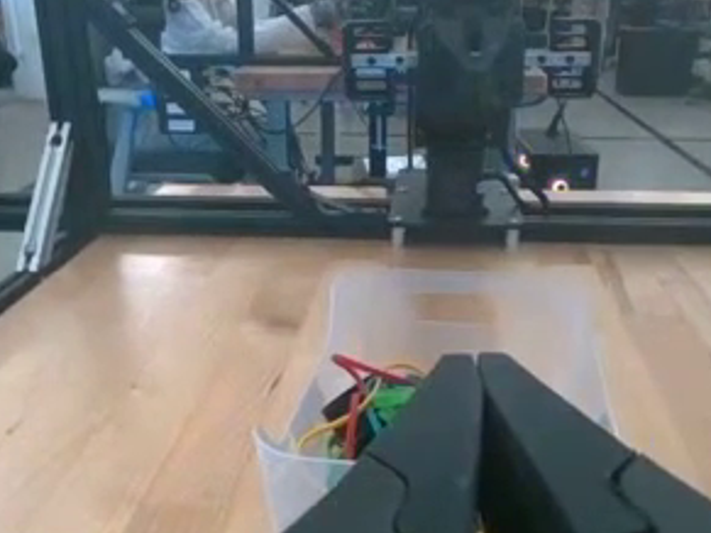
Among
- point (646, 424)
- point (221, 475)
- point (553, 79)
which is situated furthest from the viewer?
point (553, 79)

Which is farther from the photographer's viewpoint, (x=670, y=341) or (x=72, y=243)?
(x=72, y=243)

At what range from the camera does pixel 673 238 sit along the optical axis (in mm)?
755

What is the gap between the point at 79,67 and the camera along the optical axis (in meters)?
0.748

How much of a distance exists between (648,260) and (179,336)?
0.430 meters

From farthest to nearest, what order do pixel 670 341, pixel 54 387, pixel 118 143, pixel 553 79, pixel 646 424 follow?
pixel 118 143
pixel 553 79
pixel 670 341
pixel 54 387
pixel 646 424

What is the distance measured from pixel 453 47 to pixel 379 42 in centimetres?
5.6

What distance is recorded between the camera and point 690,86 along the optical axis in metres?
4.346

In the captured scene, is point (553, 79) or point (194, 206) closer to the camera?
point (553, 79)

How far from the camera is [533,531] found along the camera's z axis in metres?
0.078

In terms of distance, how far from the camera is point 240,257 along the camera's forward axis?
731 millimetres

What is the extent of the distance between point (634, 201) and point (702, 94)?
4.008 metres

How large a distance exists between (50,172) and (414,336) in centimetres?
39.0

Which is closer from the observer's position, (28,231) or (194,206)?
(28,231)

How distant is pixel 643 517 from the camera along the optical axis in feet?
0.210

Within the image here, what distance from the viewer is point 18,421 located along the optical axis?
46.3cm

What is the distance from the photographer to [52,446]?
0.439 metres

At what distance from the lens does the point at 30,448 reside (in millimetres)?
437

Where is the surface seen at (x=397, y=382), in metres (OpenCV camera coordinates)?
(0.021, 0.058, 0.396)

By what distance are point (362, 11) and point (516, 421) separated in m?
0.586

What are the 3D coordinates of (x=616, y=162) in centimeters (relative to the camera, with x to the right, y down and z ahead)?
(117.7, -46.6, 351.4)

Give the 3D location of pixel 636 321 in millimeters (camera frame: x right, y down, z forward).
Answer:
(214, 42, 592)

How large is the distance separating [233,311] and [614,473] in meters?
0.554
